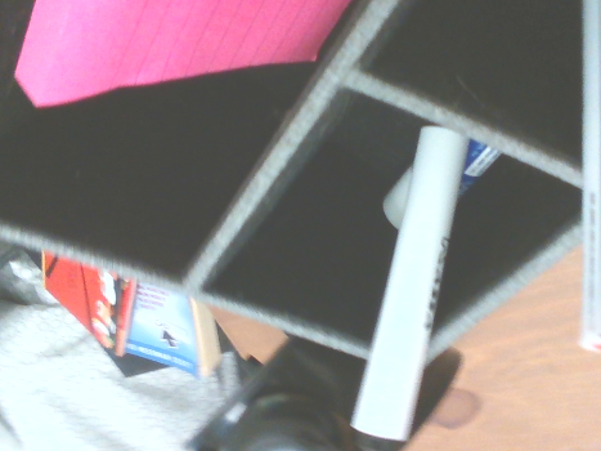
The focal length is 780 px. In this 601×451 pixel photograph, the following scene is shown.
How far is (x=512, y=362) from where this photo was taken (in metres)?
0.308

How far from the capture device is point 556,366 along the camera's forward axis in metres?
0.299

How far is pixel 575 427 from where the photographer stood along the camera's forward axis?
31.3 cm

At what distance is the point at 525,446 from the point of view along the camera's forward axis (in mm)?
331

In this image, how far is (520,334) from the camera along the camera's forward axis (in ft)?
0.981

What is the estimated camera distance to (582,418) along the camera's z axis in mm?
309

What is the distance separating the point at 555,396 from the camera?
30.8 cm

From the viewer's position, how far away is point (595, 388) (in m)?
0.298

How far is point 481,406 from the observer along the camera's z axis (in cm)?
33.0

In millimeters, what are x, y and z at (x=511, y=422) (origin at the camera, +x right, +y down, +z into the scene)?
(87, 81, 325)
